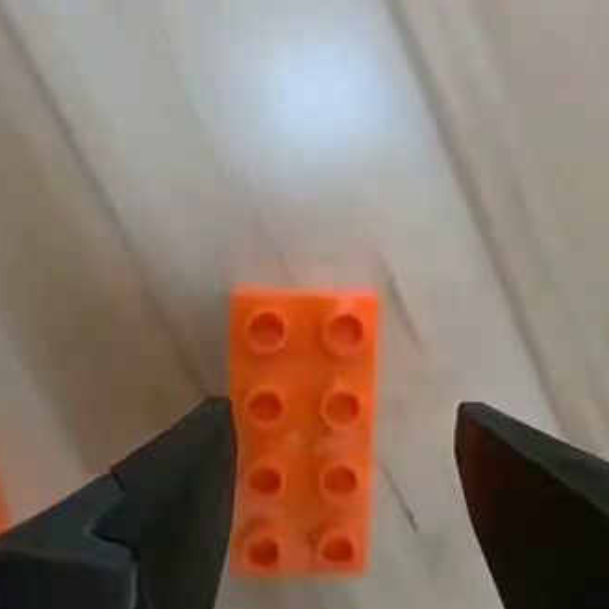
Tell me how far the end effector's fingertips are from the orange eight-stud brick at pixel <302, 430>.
0.8 inches in a straight line.

